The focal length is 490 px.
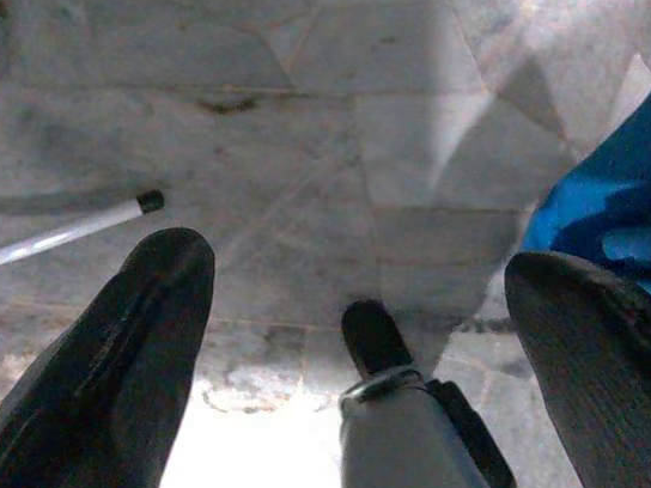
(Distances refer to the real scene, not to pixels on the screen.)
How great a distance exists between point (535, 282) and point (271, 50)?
0.636 m

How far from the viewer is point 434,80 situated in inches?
25.23

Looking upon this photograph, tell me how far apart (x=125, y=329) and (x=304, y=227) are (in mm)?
579

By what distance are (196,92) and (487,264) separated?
17.90 inches

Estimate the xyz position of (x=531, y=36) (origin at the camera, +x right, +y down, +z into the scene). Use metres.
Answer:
(0.278, -0.279, 0.638)

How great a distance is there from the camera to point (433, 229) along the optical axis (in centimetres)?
63.3

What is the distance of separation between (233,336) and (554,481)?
452 mm

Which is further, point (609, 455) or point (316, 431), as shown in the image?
point (316, 431)

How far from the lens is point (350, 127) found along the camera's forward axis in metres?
0.644

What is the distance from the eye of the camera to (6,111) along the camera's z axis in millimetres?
674

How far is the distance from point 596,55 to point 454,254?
33.0 cm

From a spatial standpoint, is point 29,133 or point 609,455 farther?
point 29,133

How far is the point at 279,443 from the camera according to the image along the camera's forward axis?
2.097 feet

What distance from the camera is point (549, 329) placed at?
8.6 cm

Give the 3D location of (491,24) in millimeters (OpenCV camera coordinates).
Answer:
(223, -296, 640)

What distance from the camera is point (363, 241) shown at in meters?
0.638

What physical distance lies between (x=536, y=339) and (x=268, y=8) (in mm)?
669

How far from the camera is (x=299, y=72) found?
65.0cm

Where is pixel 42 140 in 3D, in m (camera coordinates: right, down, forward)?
(-0.394, -0.144, 0.670)

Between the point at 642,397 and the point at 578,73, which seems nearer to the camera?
the point at 642,397

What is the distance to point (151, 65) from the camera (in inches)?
26.12
